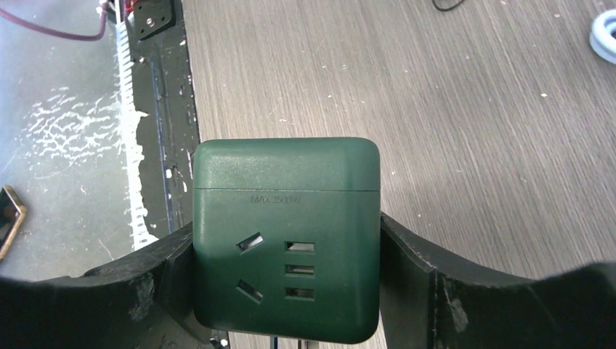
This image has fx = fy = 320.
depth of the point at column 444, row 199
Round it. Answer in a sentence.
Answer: In this image, the depth of the point at column 444, row 199 is roughly 27 cm.
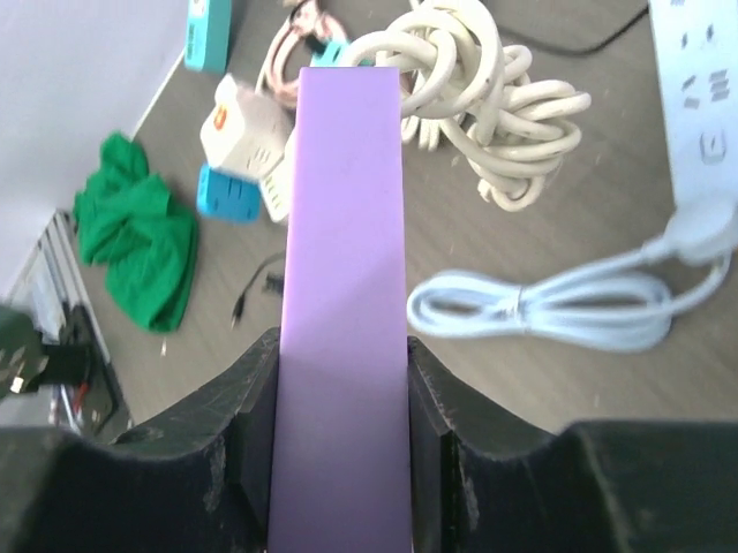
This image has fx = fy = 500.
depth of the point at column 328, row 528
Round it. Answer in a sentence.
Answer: In this image, the depth of the point at column 328, row 528 is roughly 11 cm.
